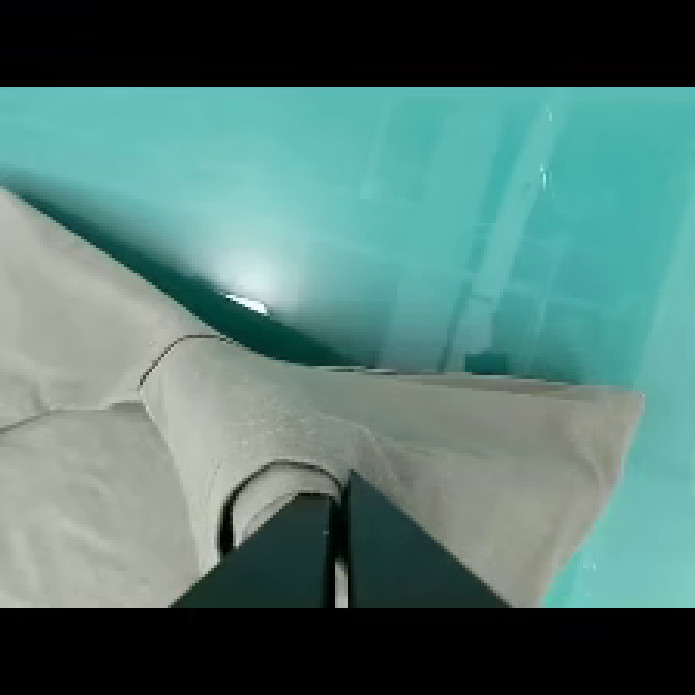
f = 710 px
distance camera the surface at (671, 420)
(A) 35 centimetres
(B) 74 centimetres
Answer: A
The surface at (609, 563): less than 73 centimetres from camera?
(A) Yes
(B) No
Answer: A
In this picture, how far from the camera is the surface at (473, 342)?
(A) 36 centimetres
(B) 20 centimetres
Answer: A
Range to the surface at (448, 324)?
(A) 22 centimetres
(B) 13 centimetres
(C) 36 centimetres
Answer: C
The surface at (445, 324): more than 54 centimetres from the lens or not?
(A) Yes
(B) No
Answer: B
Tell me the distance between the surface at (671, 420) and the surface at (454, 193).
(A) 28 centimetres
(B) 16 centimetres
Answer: B
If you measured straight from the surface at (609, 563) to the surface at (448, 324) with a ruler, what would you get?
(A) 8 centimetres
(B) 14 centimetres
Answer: B
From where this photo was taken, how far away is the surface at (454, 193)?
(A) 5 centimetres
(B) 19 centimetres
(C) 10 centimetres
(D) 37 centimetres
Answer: D
